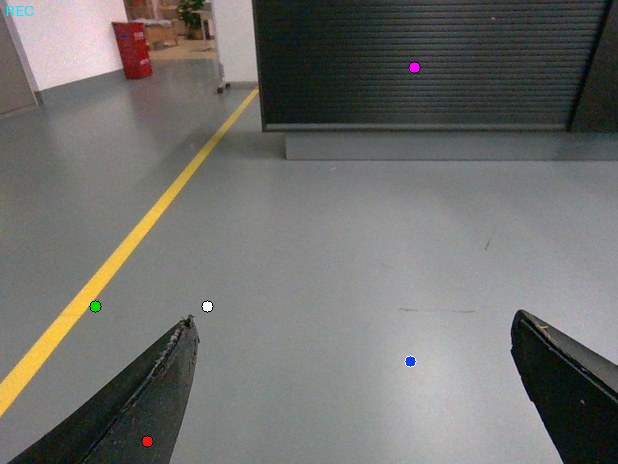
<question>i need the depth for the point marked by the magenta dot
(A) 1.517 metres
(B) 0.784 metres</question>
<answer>A</answer>
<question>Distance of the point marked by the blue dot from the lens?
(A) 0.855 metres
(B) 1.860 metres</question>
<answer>A</answer>
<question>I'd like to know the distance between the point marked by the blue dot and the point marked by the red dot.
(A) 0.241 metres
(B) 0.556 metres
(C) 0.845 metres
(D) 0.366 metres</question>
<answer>C</answer>
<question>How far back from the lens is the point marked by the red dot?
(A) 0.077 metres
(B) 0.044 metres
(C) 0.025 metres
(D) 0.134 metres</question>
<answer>A</answer>
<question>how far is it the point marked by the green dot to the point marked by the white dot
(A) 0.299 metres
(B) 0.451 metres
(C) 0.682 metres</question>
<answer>A</answer>
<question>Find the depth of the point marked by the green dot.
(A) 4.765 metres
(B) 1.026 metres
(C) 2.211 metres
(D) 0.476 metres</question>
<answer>B</answer>
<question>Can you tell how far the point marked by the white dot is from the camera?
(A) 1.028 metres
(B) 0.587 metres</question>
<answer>A</answer>
